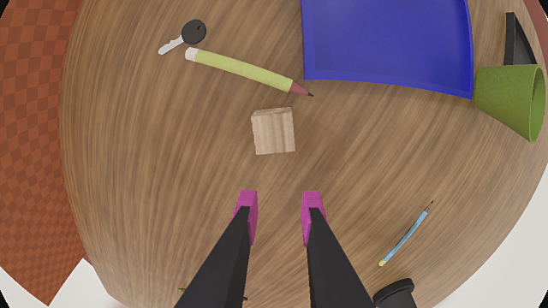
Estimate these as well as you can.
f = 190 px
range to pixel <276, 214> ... 7.1 inches
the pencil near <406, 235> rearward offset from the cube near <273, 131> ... 2.6 inches
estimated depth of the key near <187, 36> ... 4.7 inches
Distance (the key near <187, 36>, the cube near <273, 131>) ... 4.1 inches
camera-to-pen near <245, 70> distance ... 4.8 inches
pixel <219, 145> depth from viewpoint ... 6.1 inches
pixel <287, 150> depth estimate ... 5.0 inches
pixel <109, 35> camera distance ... 4.5 inches
